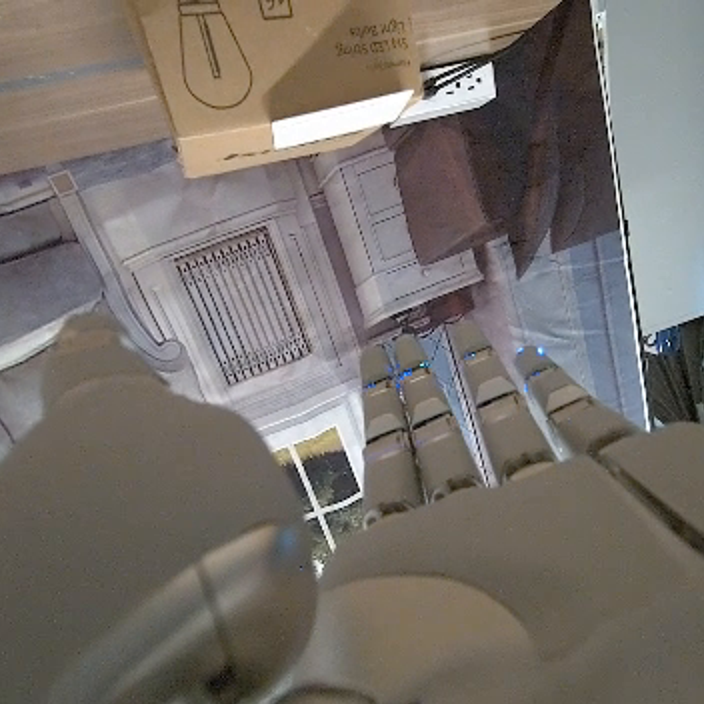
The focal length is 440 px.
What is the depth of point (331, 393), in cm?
72.7
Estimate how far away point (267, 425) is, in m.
0.718
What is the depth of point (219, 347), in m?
0.677
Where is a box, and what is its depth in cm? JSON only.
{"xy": [283, 73], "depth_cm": 24.9}
